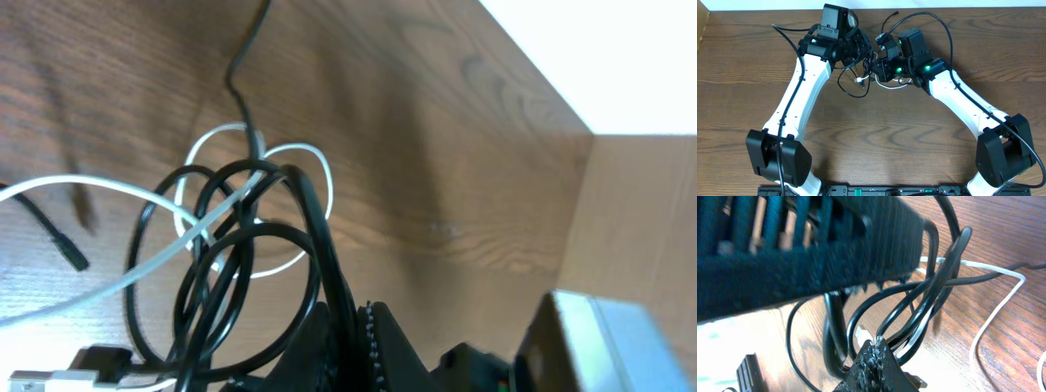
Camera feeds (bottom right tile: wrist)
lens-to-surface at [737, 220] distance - 3 cm
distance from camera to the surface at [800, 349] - 40 cm
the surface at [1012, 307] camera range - 21 cm
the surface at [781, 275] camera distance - 3 cm
